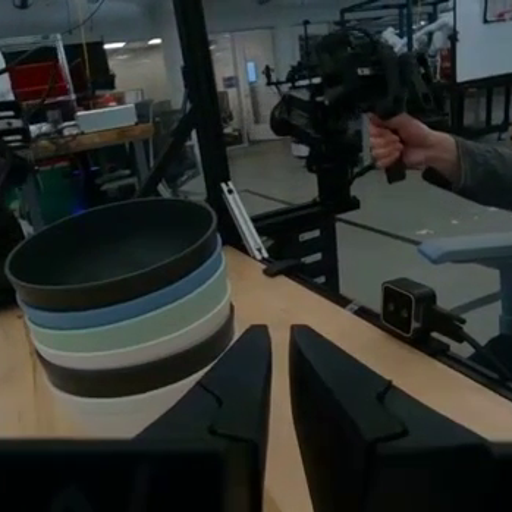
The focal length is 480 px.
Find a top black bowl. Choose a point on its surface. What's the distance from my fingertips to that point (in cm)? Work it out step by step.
Where the fingertips would meet: pixel (288, 352), depth ≈ 11.0 cm
Top black bowl: pixel (109, 256), depth ≈ 39.7 cm
Forward = object depth - fingertip depth = 39.7 - 11.0 = 28.7 cm
Right of the fingertips ≈ -12.3 cm
Down from the fingertips ≈ -3.0 cm
Straight-line distance = √(forward² + right² + down²) = √(28.7² + (-12.3)² + (-3.0)²) = 31.4 cm
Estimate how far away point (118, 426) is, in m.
0.32
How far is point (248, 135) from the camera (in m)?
5.17
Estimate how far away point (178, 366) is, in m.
0.31
